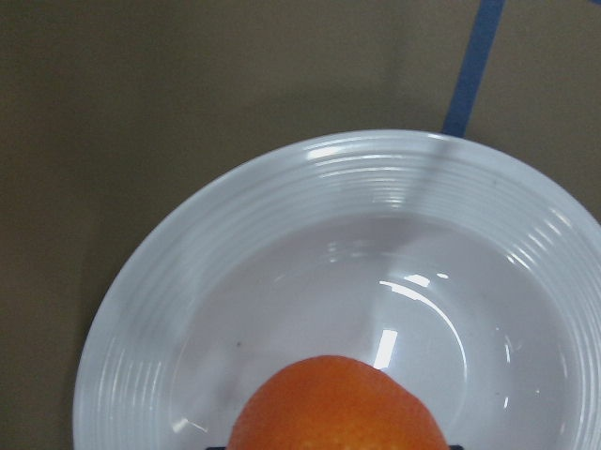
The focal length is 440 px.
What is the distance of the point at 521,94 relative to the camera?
0.186 m

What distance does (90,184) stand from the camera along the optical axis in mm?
176

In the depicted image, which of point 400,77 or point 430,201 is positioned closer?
point 430,201

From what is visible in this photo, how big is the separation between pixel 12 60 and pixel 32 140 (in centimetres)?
3.1

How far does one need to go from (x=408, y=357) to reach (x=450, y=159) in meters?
0.088

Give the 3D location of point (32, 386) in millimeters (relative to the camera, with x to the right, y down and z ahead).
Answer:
(-115, 68, 186)

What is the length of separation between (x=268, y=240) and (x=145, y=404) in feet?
0.265

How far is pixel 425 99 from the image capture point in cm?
18.2

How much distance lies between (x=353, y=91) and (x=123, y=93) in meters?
0.092

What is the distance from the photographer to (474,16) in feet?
0.587

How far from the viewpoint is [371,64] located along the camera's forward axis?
0.178 meters

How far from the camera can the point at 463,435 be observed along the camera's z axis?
0.190 metres

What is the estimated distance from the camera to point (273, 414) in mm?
125

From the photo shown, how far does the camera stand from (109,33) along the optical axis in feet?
0.551

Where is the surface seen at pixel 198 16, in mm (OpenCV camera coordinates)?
(-40, -82, 170)

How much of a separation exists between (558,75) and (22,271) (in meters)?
0.239

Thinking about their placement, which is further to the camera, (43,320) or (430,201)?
(43,320)

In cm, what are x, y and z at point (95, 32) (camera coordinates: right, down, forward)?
(-7.9, -7.5, 16.7)

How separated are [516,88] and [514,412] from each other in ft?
0.451

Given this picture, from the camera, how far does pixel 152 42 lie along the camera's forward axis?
17.0cm
